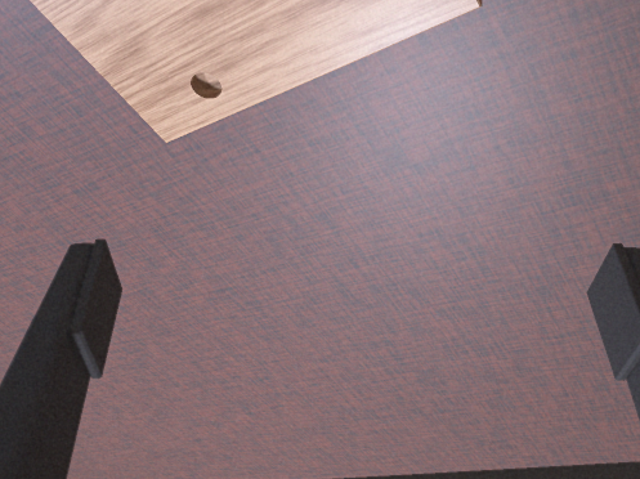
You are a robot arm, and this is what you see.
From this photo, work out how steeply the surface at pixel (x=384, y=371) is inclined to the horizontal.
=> 0 degrees
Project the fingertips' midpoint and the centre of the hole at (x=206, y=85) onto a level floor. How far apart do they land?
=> 2.5 inches
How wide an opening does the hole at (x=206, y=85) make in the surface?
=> 0.4 inches
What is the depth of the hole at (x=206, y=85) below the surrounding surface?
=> 0.2 inches
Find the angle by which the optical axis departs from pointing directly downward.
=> 51 degrees
